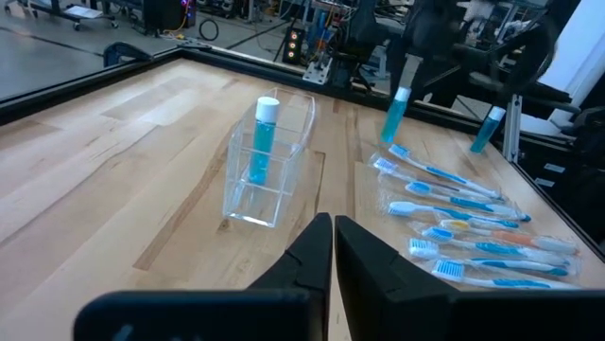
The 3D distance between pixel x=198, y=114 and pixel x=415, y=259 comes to 0.437 m.
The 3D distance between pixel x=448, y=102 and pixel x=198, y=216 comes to 0.744 m.
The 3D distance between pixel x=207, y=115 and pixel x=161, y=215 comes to 0.294 m.
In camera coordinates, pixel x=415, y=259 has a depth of 0.323 m.
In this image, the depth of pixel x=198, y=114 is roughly 0.556 m.
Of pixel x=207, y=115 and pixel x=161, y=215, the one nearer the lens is pixel x=161, y=215.
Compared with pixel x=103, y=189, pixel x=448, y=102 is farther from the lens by 0.497 m.
